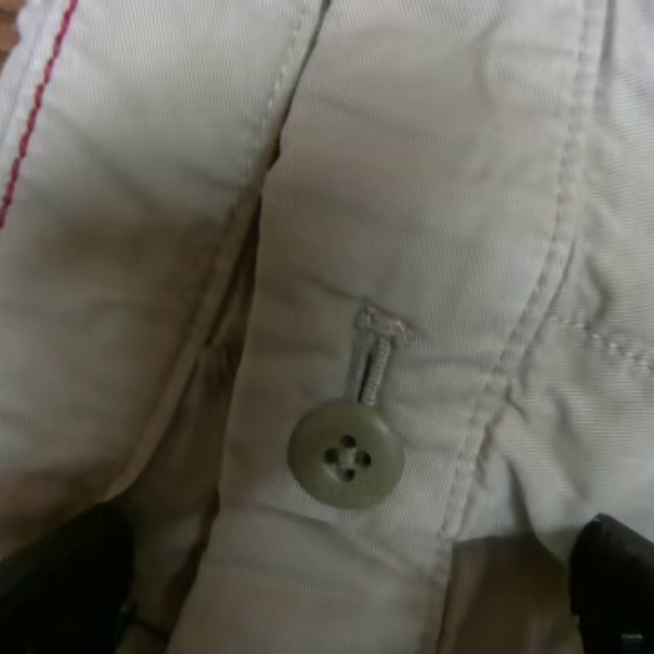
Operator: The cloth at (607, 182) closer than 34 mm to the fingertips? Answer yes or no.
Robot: no
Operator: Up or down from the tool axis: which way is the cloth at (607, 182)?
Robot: up
